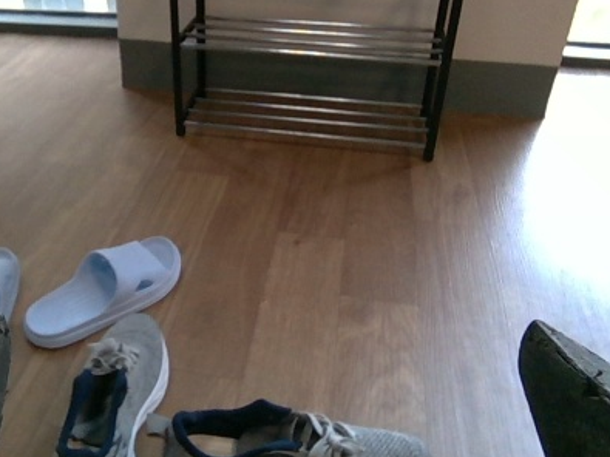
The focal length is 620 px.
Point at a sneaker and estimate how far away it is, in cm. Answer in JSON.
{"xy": [119, 385], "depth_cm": 60.4}
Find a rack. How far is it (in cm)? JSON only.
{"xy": [357, 122], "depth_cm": 128.9}
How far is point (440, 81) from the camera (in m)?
1.16
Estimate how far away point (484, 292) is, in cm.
83.9
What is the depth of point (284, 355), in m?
0.75
